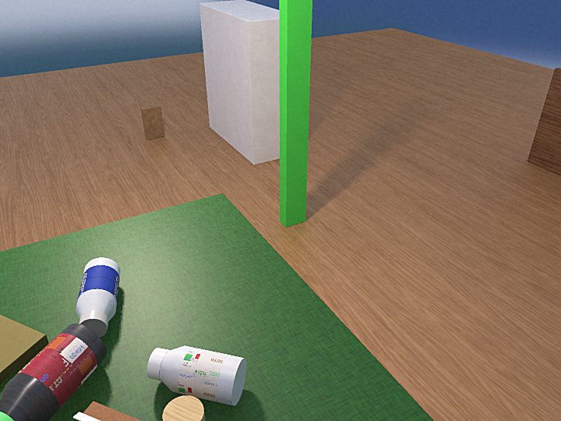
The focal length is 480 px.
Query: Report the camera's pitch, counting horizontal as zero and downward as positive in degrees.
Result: 32
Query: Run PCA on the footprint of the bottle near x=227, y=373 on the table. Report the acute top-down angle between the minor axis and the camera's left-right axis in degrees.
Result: 75
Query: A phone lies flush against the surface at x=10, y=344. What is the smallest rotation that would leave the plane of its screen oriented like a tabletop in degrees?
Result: 0
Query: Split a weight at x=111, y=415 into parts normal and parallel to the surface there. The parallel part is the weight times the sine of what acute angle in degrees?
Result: 0
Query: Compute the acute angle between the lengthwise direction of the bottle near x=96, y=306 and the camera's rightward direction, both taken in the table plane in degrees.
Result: 78
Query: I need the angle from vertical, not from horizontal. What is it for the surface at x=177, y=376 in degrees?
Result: 34
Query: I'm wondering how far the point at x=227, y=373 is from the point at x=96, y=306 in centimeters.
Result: 18.4
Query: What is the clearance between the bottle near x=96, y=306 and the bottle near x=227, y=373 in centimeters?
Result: 7.6
